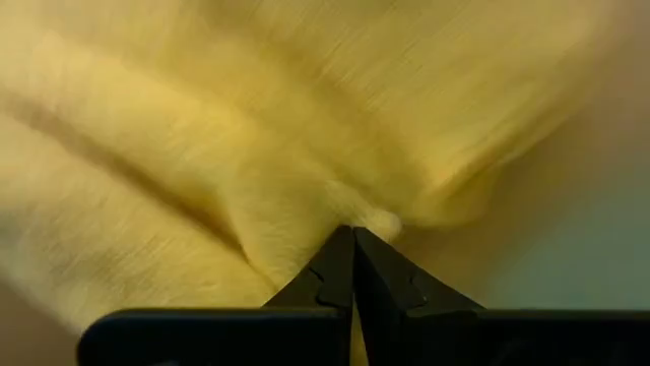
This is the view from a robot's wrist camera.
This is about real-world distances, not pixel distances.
Going straight from the spot at (322, 260) to the spot at (283, 195) covers 0.034 metres.
The spot at (170, 41) has a depth from the camera of 0.102 metres.
The estimated depth of the spot at (502, 186) from the camera is 0.113 metres.
In camera coordinates, the spot at (412, 172) has a depth of 0.106 metres.
The spot at (283, 195) sits 0.105 metres from the camera.
The camera's distance to the spot at (516, 173) comes out to 0.113 metres.
Checking the spot at (503, 113) against the spot at (322, 260), the farther from the camera turns out to be the spot at (503, 113).
